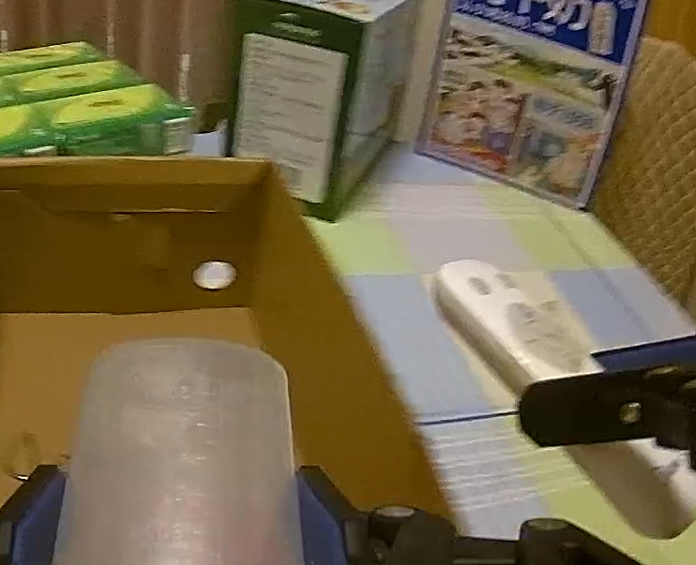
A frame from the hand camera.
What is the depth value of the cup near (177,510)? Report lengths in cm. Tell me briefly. Roughly 12.0 cm from the viewpoint.
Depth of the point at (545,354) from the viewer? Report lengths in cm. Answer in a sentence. The point at (545,354) sits about 20.9 cm away.
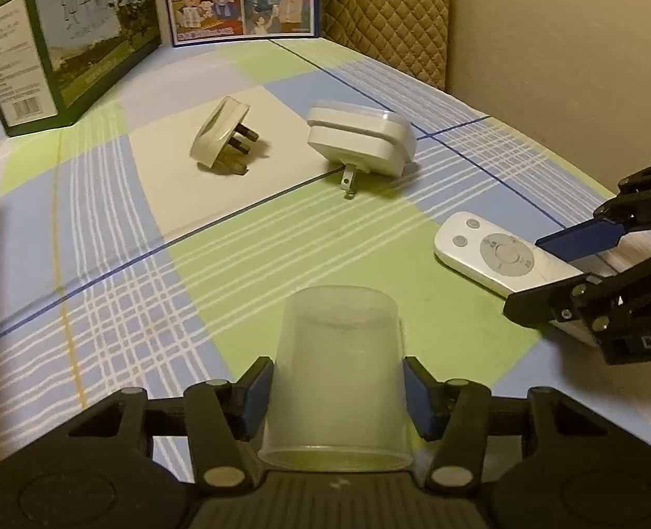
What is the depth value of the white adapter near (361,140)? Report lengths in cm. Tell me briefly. Roughly 21.4 cm from the viewpoint.
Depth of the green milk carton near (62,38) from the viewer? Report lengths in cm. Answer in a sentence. The green milk carton near (62,38) sits about 28.7 cm away.
